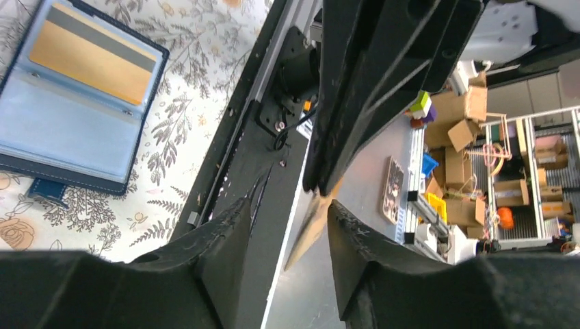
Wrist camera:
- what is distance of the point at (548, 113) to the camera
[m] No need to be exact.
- 3.31m.
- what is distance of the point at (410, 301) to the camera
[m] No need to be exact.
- 0.05m.
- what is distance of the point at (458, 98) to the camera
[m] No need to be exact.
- 2.80m.
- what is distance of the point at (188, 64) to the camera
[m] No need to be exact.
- 0.34m.
